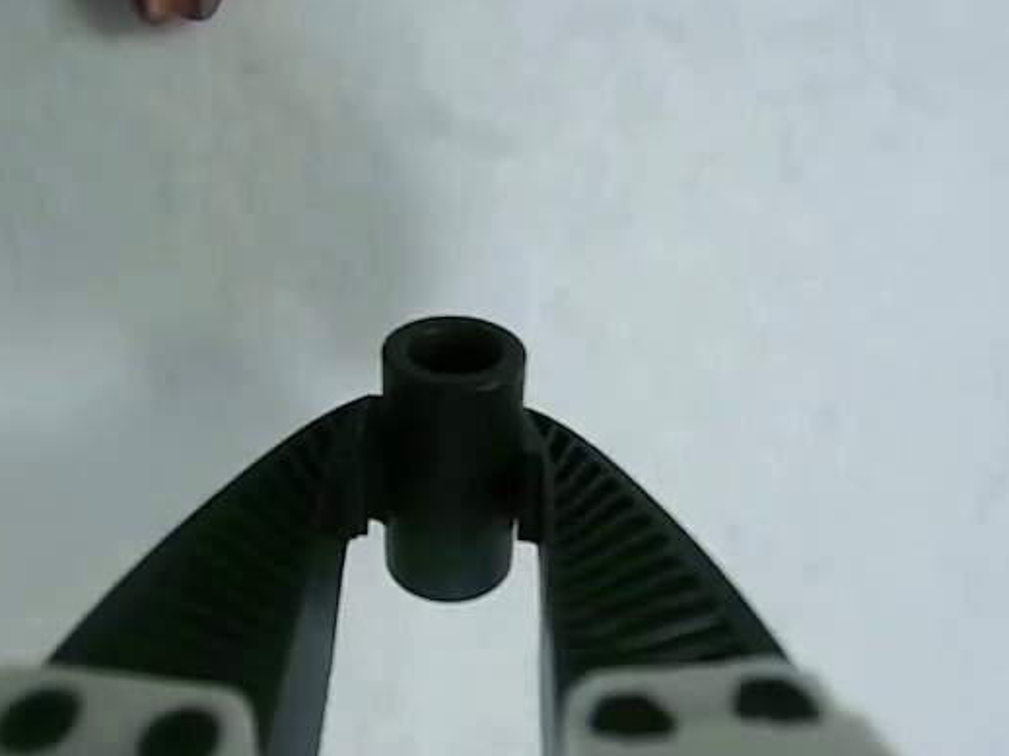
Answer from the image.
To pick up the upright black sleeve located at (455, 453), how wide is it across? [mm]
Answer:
roughly 21 mm
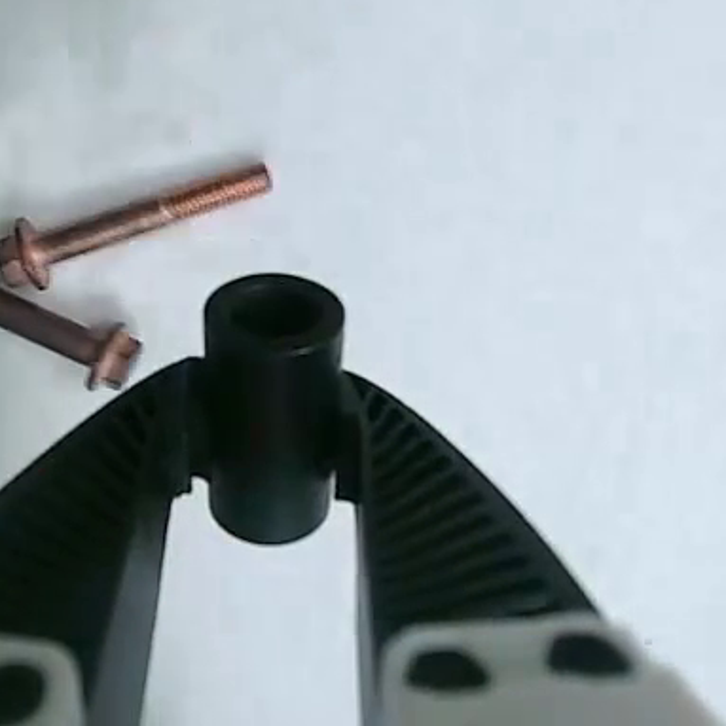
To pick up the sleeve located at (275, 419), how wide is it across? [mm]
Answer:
roughly 24 mm
